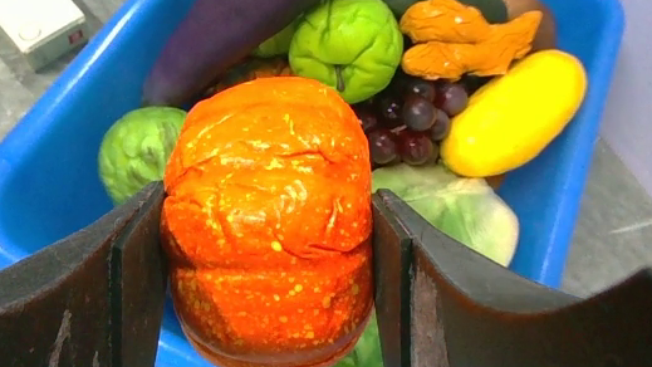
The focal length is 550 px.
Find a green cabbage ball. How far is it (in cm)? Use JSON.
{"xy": [137, 146], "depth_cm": 30.3}
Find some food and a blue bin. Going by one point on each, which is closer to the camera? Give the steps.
Food: at (266, 210), depth ≈ 11.9 cm
Blue bin: at (38, 197), depth ≈ 30.7 cm
Compare the depths: 11.9 < 30.7
Closer: food
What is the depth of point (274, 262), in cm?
11.9
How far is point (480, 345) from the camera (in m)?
0.063
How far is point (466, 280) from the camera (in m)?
0.080
